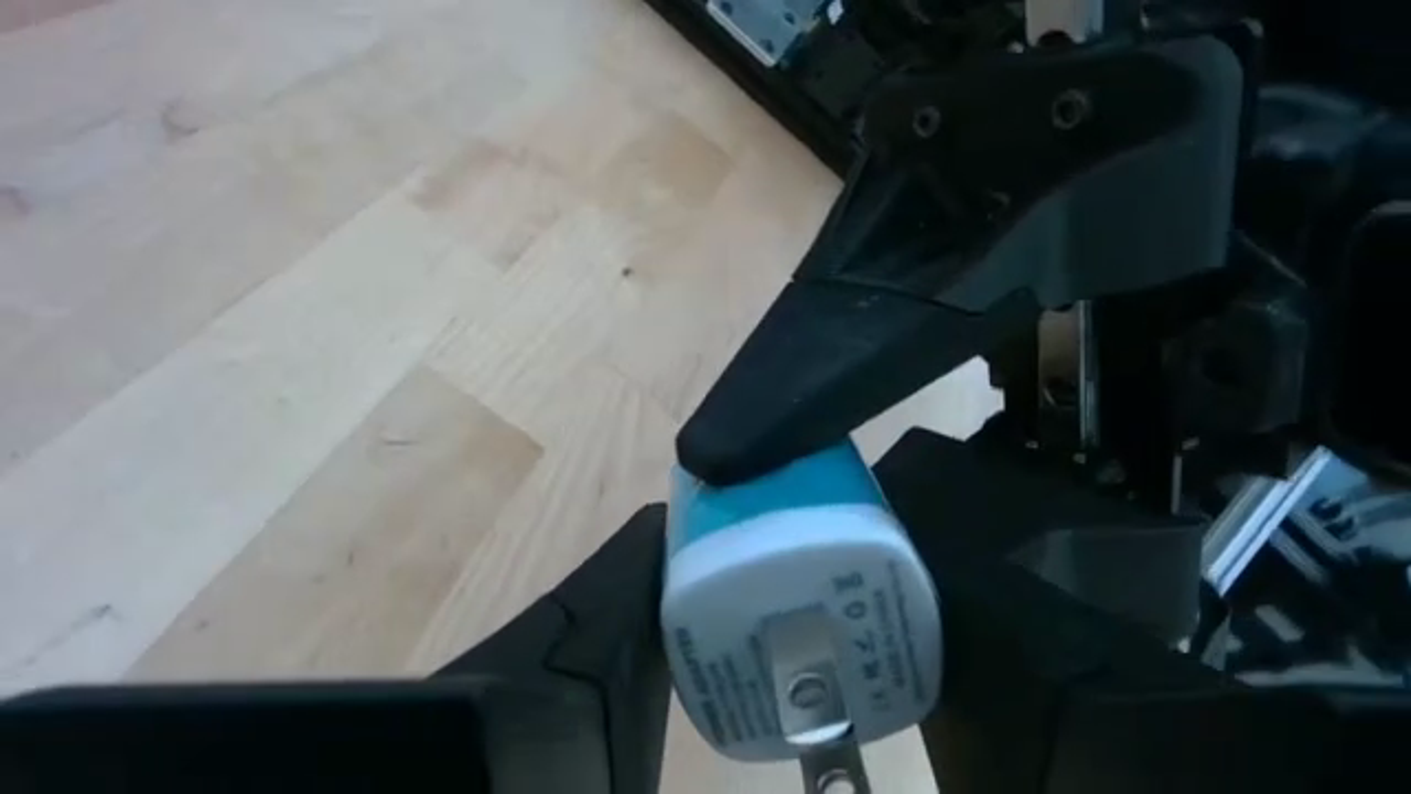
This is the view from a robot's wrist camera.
A gripper closing on the small blue-and-white charger plug at pixel (799, 596) needs an opening of about 0.029 m.
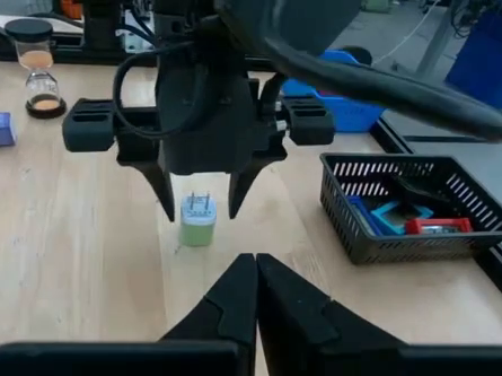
A gripper closing on the plug at pixel (197, 221) needs an opening of about 0.029 m.
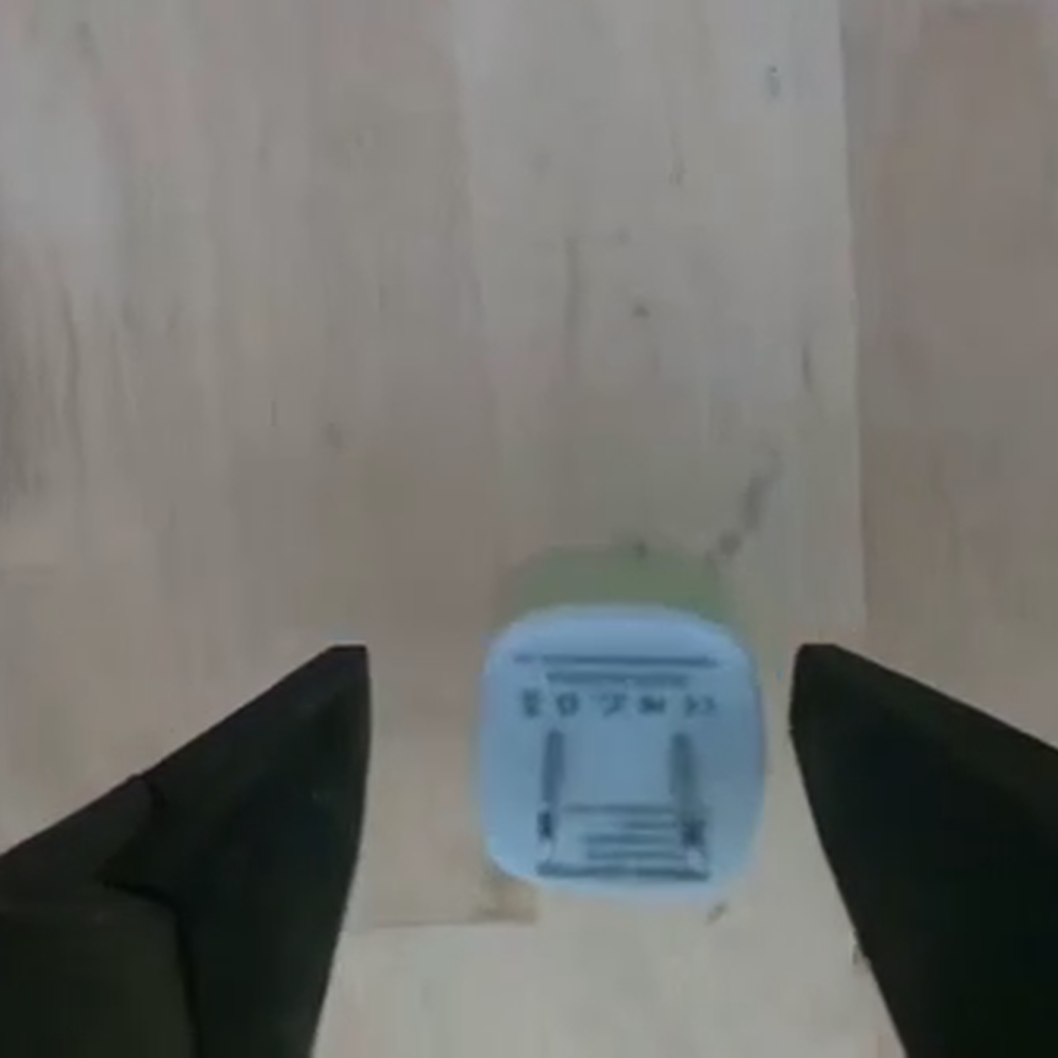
A gripper closing on the small green plug adapter at pixel (617, 750) needs an opening of about 0.027 m.
